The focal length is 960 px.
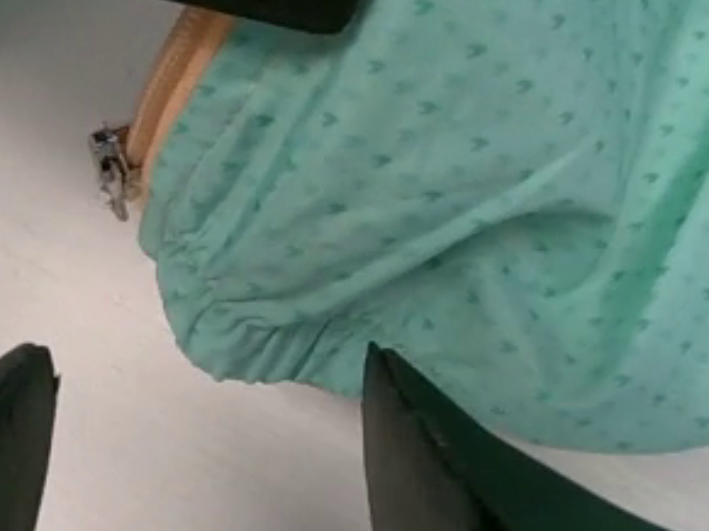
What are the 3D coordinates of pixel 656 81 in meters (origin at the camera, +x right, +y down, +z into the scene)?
(0.061, -0.037, 0.201)

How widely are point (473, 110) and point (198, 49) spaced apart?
40 mm

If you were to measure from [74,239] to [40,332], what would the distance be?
0.03 meters

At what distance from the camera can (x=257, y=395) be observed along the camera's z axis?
0.26 m

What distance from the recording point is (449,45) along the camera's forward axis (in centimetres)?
13.1

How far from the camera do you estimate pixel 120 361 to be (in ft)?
0.86

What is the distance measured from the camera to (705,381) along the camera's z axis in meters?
0.19

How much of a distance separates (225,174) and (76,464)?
0.531 feet

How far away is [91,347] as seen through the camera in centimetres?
26.5

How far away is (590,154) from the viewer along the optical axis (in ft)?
0.50

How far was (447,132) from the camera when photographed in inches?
5.41

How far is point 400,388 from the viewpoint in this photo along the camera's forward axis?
12.7 cm

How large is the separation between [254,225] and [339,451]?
0.413 ft

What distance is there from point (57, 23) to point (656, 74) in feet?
0.53

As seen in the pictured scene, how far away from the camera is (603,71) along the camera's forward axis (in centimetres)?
15.3

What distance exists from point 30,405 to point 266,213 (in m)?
0.04

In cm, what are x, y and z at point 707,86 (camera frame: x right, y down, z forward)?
(7.1, -3.6, 20.3)

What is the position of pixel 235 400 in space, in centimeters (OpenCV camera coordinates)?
(-3.3, 3.7, 25.7)
